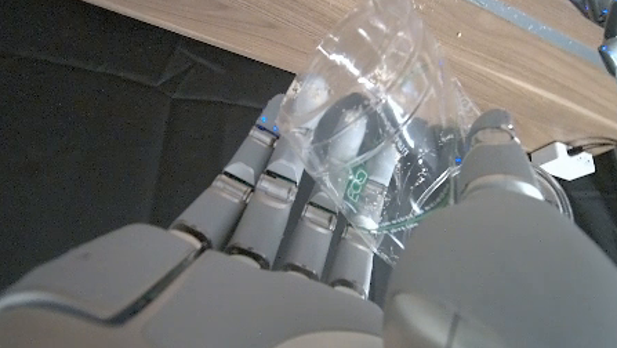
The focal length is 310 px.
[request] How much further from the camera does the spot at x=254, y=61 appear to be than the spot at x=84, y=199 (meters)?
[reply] 0.152m
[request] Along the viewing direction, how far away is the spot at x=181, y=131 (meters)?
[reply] 0.557m
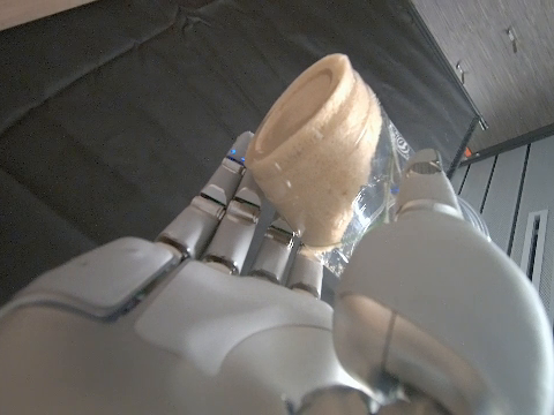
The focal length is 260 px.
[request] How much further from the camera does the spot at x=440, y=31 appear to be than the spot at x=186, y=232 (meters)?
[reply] 1.674m
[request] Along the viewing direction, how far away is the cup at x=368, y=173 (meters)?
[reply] 0.095m
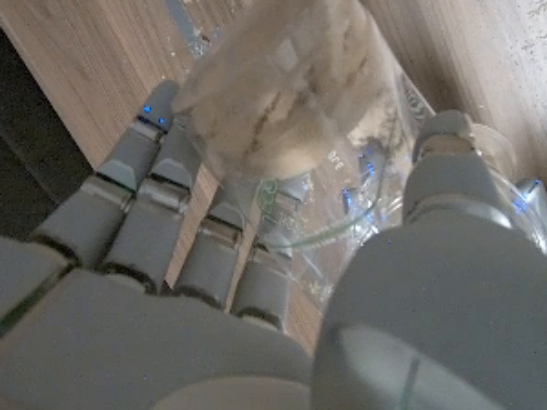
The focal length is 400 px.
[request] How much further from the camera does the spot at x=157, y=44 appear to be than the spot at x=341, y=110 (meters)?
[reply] 0.366m
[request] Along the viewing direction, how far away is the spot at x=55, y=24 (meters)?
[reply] 0.499m
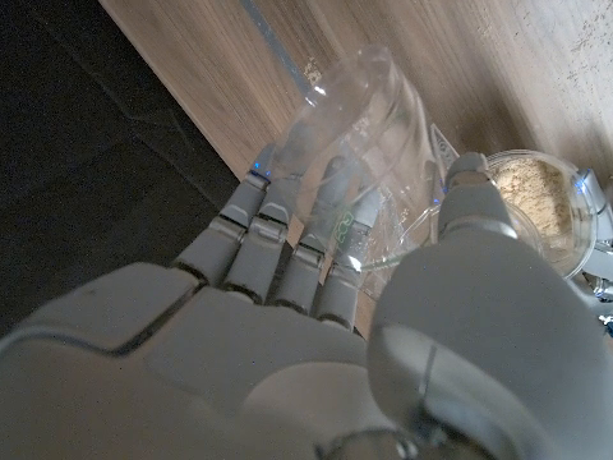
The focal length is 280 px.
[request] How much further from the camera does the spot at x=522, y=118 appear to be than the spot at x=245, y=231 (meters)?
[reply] 0.230m
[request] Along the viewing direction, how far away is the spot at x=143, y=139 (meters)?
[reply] 0.565m
